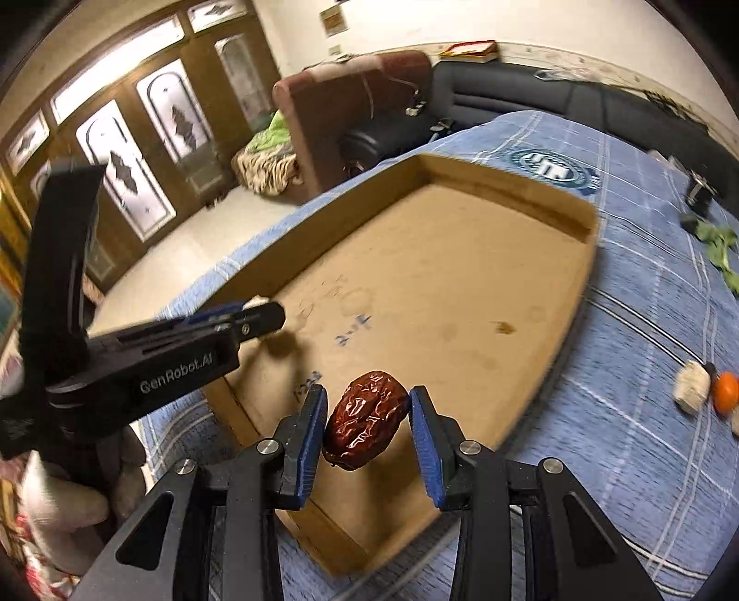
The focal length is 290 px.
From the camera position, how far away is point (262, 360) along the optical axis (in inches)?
7.69

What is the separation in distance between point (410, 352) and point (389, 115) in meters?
1.571

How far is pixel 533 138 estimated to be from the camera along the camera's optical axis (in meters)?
0.350

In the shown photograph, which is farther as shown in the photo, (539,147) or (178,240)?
(178,240)

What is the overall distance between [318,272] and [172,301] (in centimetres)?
17.9

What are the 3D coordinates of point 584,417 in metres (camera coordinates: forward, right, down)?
(0.123, 0.130, 0.058)

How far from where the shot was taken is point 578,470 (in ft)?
0.349

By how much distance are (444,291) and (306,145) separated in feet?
4.604

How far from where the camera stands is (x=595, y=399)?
0.416ft

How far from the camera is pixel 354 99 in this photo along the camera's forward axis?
116.3 centimetres

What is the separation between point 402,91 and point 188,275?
1929mm

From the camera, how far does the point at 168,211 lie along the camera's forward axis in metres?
2.394

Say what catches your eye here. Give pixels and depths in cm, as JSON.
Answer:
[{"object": "wrinkled red date", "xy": [365, 418], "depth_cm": 10.6}]

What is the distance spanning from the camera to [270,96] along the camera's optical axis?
2.382 meters

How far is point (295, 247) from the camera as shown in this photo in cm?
23.3

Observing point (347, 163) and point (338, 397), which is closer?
point (338, 397)

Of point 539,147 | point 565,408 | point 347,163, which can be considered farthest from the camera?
point 347,163

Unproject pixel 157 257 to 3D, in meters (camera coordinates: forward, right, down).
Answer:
(2.250, -2.083, -0.618)
